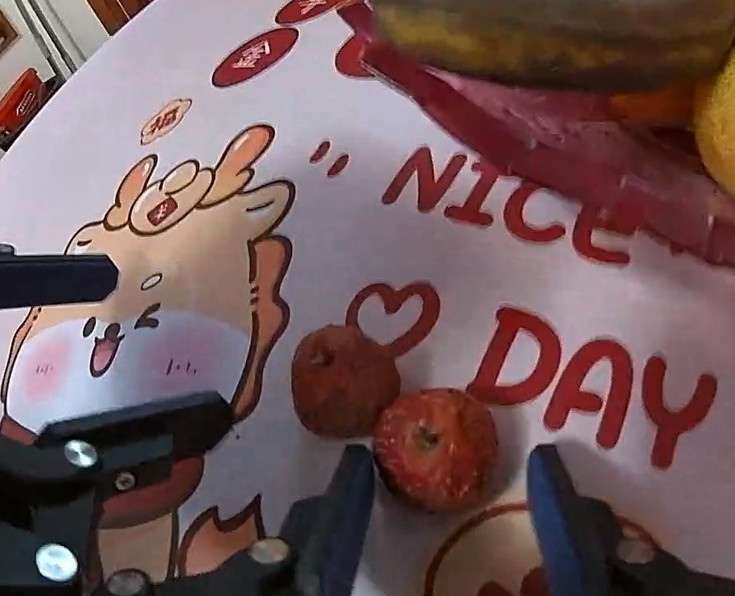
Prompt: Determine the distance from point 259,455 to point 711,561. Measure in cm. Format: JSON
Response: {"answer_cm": 13.6}

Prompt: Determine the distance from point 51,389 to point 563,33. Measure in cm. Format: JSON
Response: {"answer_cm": 24.0}

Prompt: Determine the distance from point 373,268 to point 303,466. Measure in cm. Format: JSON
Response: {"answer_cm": 6.9}

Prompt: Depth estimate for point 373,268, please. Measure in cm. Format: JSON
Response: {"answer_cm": 16.8}

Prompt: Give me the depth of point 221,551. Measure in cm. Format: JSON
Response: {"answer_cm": 13.5}

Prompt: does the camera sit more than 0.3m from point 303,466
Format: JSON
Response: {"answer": false}

